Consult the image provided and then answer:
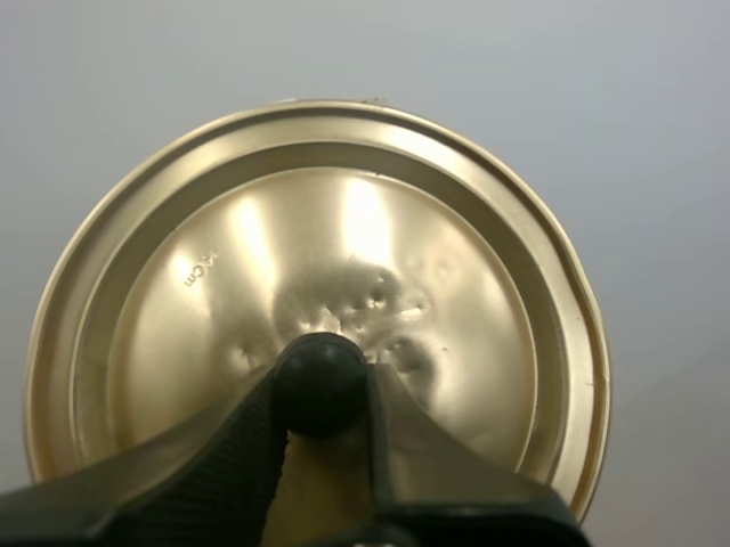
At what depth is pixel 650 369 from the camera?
0.441m

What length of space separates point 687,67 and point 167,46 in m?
0.449

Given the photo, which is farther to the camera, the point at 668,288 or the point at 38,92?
the point at 668,288

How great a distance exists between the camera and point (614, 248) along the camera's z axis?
1.315 feet

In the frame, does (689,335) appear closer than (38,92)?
No

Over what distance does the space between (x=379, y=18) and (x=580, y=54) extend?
0.584 ft

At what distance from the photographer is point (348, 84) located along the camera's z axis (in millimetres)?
382

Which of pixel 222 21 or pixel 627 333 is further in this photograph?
pixel 627 333

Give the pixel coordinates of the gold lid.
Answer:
[455,296]

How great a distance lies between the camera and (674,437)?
1.536 ft

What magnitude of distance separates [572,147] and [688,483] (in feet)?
1.321

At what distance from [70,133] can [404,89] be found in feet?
0.948

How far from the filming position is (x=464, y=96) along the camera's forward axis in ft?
1.256

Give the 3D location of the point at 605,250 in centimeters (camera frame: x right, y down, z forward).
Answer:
(21.1, -2.0, 40.1)

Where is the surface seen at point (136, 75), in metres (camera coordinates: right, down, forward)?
(-0.202, -0.168, 0.374)

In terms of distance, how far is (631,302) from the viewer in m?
0.417

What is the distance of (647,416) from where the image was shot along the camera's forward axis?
458mm

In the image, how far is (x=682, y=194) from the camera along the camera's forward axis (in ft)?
1.284
